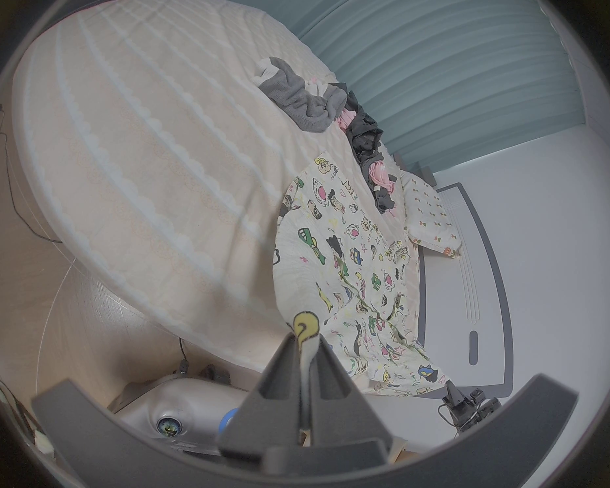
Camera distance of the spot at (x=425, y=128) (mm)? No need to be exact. 1106
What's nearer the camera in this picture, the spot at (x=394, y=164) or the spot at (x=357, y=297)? spot at (x=357, y=297)
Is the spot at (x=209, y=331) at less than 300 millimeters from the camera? Yep.
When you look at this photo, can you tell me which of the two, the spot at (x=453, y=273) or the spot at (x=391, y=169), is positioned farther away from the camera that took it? spot at (x=391, y=169)
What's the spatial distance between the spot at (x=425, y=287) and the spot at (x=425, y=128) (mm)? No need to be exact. 1333
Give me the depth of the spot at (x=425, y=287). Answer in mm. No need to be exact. 831
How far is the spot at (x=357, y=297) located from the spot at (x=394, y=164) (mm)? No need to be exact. 1162
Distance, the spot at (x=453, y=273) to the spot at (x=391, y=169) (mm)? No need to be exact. 728
